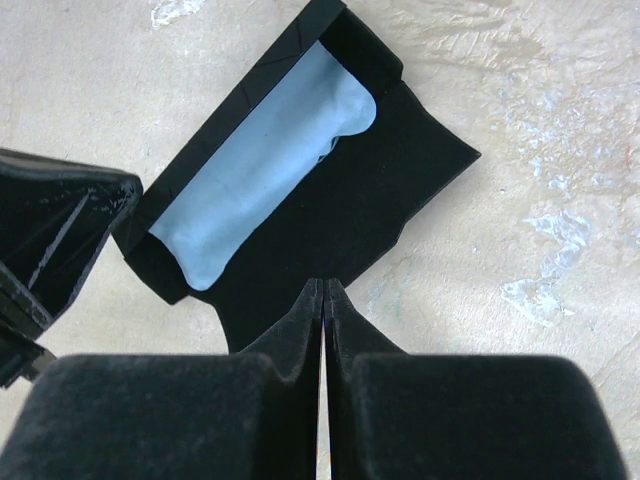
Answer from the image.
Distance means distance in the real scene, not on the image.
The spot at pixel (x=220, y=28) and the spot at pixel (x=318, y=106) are 0.071 m apart.
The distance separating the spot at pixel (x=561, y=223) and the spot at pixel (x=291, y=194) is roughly 0.138 m.
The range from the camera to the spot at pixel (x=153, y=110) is 0.220 m.
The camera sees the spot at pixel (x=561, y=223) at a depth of 0.195 m.
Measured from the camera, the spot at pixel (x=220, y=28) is 0.207 m away.
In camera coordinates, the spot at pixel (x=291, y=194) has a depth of 0.209 m.
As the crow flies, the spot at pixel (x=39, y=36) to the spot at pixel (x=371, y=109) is 0.197 m.
